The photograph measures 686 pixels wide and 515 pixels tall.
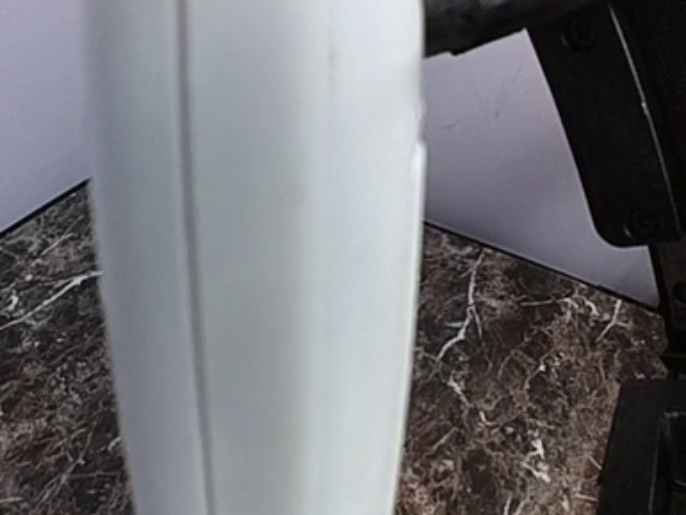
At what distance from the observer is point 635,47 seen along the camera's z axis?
0.109 m

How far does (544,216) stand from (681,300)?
0.631m

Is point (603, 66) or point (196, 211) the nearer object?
point (196, 211)

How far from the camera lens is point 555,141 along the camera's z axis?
0.681 meters

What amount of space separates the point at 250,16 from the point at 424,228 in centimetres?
69.6

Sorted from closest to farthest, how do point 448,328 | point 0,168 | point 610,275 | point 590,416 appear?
point 590,416
point 448,328
point 0,168
point 610,275

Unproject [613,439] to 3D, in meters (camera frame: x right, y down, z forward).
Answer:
(0.056, 0.036, 0.114)

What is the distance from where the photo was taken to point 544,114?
0.672 metres

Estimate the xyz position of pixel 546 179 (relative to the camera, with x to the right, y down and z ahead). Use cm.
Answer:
(24.6, -9.3, 70.9)

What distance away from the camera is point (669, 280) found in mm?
128

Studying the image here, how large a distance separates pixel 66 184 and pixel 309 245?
788 millimetres

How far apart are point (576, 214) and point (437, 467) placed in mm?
398

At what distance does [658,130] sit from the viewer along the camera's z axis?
0.112 m

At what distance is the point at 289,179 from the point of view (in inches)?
1.40

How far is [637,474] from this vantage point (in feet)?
0.326

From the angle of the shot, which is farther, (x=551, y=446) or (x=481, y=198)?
(x=481, y=198)

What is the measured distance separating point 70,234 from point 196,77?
0.672 meters

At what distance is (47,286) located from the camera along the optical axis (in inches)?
22.22

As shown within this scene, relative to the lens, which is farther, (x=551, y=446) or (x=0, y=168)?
(x=0, y=168)

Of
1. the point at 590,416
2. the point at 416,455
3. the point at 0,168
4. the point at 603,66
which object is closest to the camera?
the point at 603,66

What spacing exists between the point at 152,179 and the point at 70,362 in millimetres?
515

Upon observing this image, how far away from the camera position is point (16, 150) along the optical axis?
0.639 meters

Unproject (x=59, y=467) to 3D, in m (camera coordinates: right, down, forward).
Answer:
(-0.209, 0.159, 0.404)
